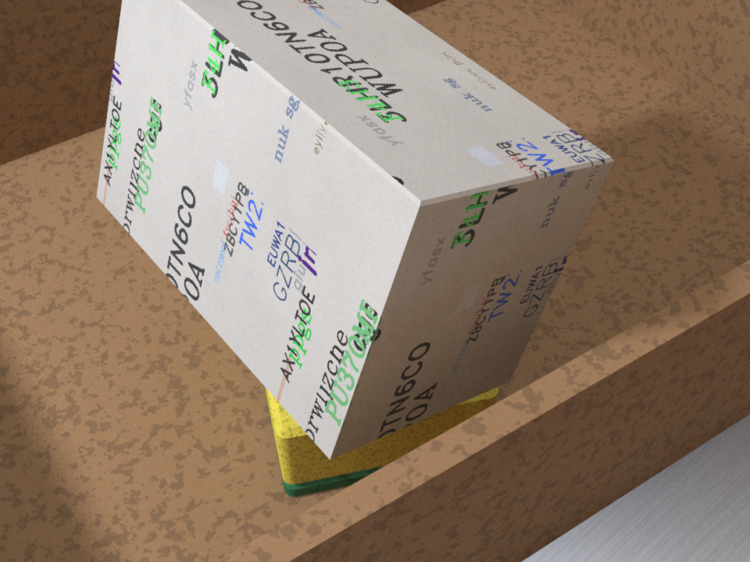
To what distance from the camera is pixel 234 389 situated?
324mm

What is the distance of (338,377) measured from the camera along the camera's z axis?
231 millimetres

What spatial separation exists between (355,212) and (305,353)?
4.3cm

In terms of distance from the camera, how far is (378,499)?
8.41 inches

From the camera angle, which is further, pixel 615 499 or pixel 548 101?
pixel 548 101

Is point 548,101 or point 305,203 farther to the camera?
point 548,101

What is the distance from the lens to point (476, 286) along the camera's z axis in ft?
0.770

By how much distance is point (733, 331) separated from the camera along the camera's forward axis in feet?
0.865

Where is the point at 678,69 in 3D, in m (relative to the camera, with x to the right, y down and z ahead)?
(0.131, -0.091, 0.428)

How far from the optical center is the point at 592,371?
0.776ft

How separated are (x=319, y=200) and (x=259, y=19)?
58 millimetres

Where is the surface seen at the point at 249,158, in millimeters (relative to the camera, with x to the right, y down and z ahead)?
(-30, -29, 238)

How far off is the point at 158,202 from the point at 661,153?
220 mm

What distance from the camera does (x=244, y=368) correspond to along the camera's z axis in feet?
1.082

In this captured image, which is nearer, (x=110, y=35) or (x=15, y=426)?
(x=15, y=426)

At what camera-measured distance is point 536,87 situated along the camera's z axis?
1.425ft

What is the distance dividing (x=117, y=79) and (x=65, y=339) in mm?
105
